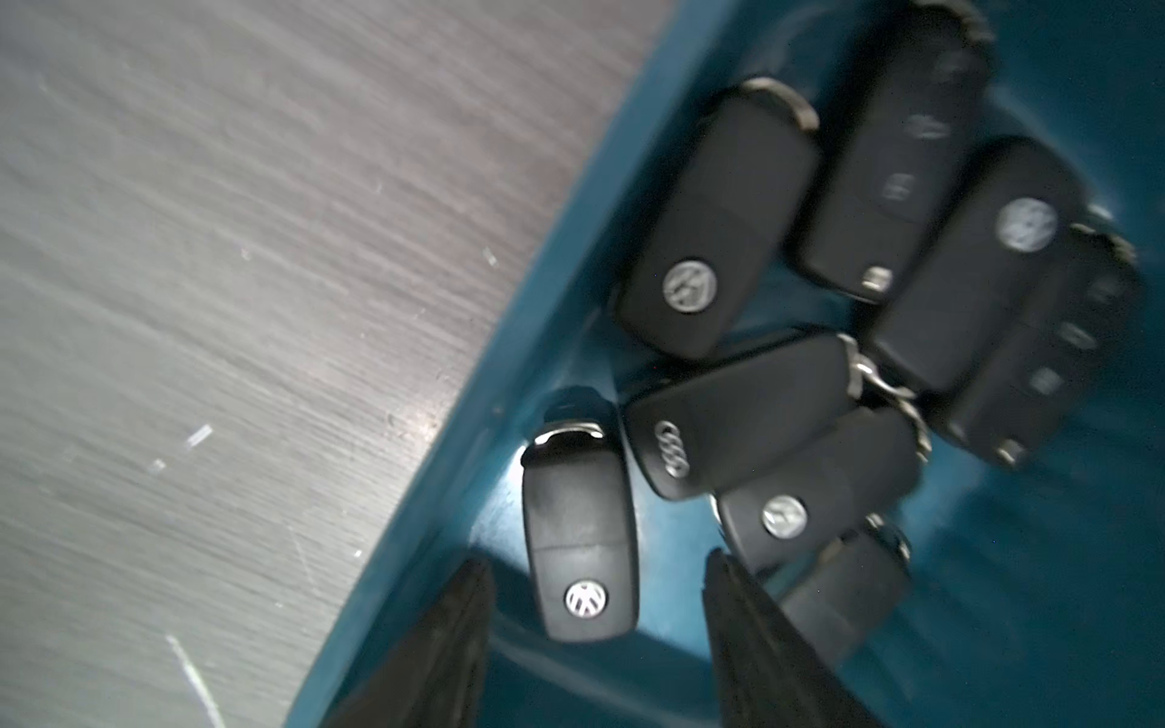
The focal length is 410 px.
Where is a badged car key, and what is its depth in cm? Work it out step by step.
Pixel: (580, 536)
Edge pixels: (569, 422), (591, 642)
Span in the image = √((591 − 569)² + (642 − 422)²) = 221 px
True span ≈ 6.3 cm
Distance from the camera = focal length × true span / span in the image = 410 × 6.3 / 221 = 11.7 cm
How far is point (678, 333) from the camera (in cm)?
10.2
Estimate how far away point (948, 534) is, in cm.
12.9
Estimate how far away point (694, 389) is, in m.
0.109
